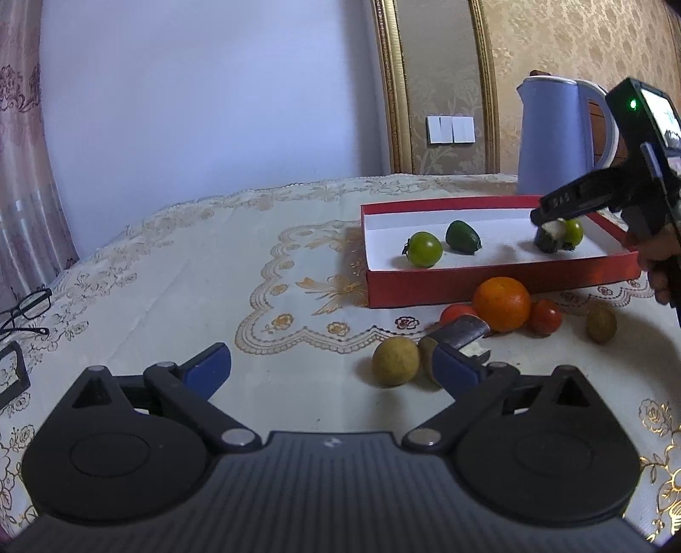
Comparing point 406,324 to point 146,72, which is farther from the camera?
point 146,72

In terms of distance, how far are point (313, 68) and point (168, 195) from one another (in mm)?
631

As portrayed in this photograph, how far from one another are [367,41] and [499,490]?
1.11 meters

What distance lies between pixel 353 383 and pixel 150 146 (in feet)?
3.39

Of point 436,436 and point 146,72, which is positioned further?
point 146,72

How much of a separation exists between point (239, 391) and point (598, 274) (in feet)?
1.07

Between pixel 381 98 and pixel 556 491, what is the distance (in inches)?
39.45

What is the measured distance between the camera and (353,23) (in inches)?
31.56

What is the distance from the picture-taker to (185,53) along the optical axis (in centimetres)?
76.5

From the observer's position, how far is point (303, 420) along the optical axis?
6.44 inches

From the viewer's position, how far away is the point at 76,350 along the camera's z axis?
229 mm

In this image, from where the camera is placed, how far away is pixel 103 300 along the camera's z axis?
32.1cm

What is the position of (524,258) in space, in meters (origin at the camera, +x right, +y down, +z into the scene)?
(0.207, -0.011, 0.297)

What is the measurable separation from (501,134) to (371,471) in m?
1.22

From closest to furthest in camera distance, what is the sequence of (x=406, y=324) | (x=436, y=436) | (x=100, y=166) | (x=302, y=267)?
(x=436, y=436), (x=406, y=324), (x=302, y=267), (x=100, y=166)

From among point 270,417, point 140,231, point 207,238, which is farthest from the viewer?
point 140,231

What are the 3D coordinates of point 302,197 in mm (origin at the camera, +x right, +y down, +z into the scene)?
(-59, -141, 614)

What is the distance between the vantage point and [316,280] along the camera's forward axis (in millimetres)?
309

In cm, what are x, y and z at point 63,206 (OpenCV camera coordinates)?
(-103.5, -23.8, 87.4)

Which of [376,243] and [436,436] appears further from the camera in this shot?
[376,243]

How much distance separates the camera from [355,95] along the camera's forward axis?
915 mm

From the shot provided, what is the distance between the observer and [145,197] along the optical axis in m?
0.93

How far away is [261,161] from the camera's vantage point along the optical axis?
0.96 m
